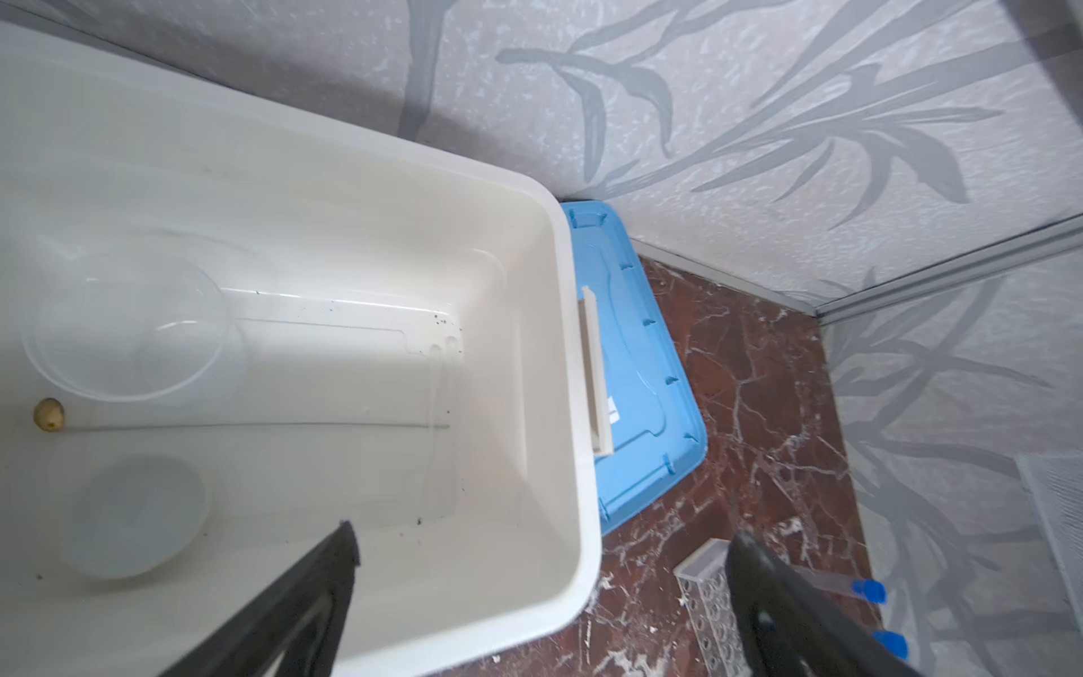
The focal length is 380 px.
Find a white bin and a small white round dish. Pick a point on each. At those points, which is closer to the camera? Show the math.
White bin: pixel (385, 255), depth ≈ 27.8 cm
Small white round dish: pixel (141, 509), depth ≈ 23.1 cm
Compare the depths: 23.1 < 27.8
Closer to the camera: small white round dish
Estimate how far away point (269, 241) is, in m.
0.251
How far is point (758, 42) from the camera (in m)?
0.323
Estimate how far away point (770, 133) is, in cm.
40.5
